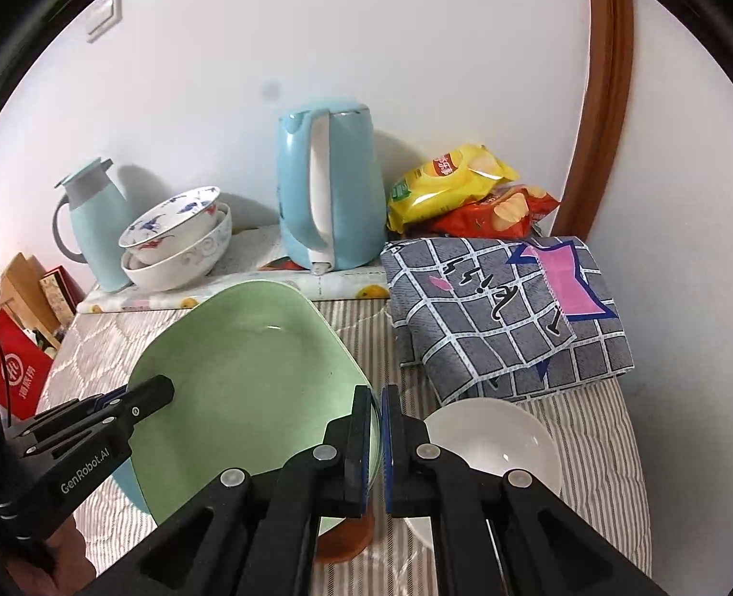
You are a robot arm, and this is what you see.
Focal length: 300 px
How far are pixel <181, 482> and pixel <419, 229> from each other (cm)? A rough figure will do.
39 cm.
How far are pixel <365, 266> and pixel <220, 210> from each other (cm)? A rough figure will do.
25 cm.
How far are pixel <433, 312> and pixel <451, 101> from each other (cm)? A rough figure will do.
33 cm.
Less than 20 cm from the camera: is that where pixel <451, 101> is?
No.
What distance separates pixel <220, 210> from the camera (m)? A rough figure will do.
0.40 m.
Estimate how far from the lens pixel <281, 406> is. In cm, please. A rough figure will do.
15 cm.
